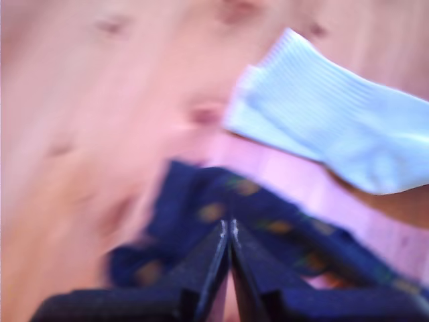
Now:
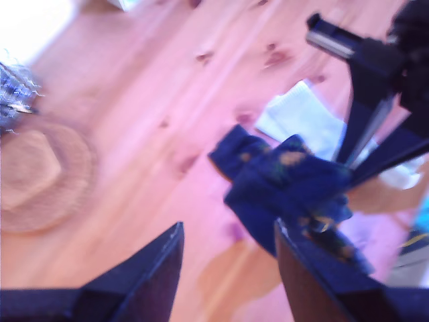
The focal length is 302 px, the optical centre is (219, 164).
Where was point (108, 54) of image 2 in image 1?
out of view
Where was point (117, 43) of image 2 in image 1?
out of view
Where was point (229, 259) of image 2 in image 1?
hidden
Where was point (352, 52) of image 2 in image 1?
moved
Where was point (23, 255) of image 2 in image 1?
out of view
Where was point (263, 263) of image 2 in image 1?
hidden
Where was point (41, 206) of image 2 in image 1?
out of view
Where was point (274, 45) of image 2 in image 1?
out of view
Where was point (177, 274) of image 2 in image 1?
on the gripper
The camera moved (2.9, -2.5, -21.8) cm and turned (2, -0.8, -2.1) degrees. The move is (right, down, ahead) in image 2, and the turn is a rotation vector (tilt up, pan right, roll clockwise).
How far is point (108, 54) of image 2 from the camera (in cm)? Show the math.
Match in image 1: out of view, so can't triangulate
Depth ≈ 57.7 cm
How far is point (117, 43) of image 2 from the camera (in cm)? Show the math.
Match in image 1: out of view, so can't triangulate
Depth ≈ 58.5 cm
